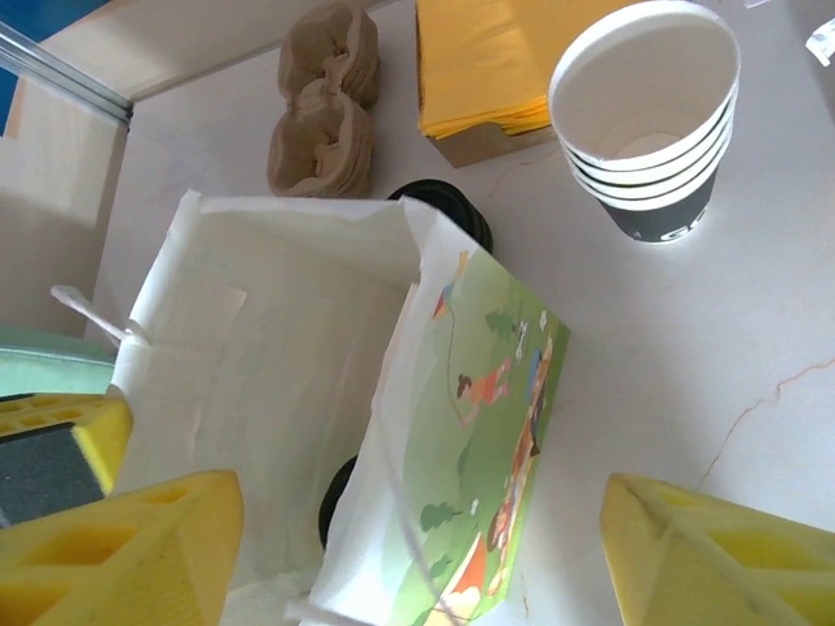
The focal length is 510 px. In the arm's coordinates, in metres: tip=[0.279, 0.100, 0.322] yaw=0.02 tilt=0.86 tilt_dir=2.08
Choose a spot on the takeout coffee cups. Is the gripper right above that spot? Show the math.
Takeout coffee cups: pixel (646, 118)
Where the gripper would land: (632, 466)
Offset right in the image ≈ 0.038 m
Offset up in the image ≈ 0.212 m
Image right, in the arm's axes = (cos(yaw), sin(yaw)) = (cos(0.02), sin(0.02)) = (1.000, 0.020)
Image up, in the arm's axes = (-sin(yaw), cos(yaw)) = (-0.020, 1.000)
Move = offset right × image right + offset up × image up = 0.038 × (1.000, 0.020) + 0.212 × (-0.020, 1.000) = (0.034, 0.213) m
Target = tip + move = (0.279, 0.100) + (0.034, 0.213) = (0.313, 0.313) m
Length of the move = √(0.034² + 0.213²) = 0.216 m
Lined up (within 0.02 m)? 0.216 ≥ 0.02, so no
